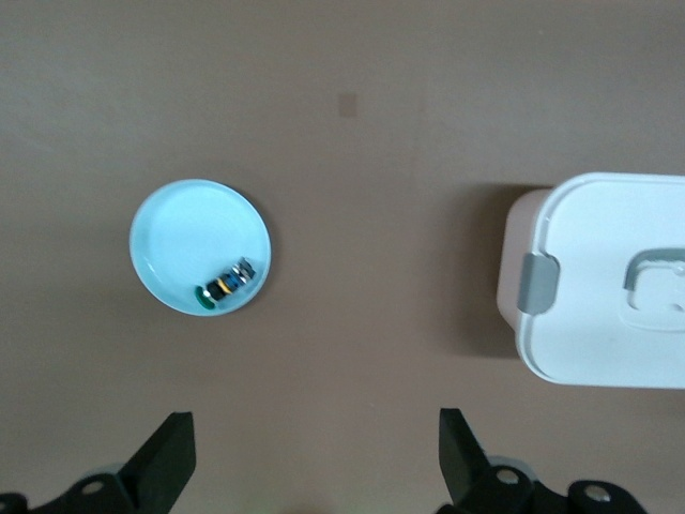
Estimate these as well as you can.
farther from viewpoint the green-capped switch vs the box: The green-capped switch.
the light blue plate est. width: 7.6 inches.
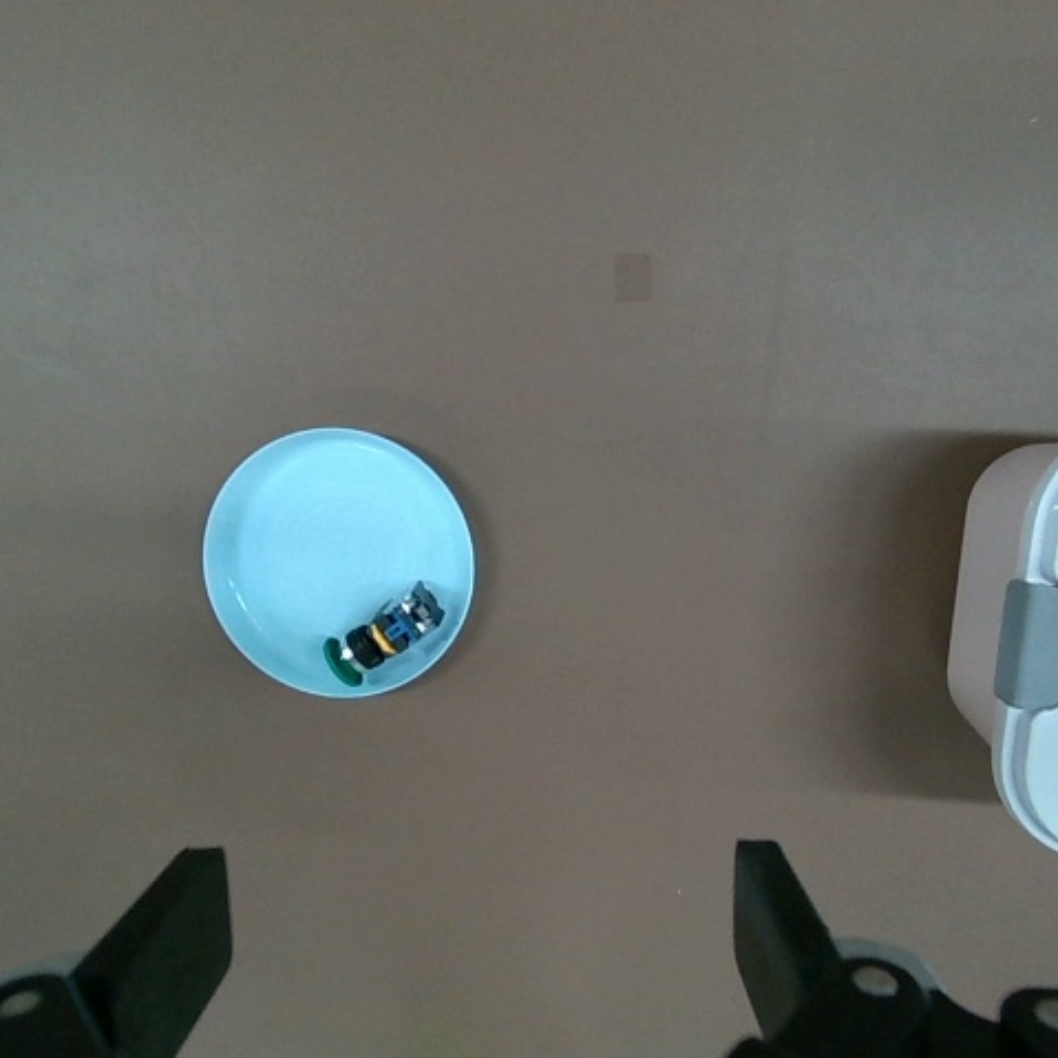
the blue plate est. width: 7.4 inches.
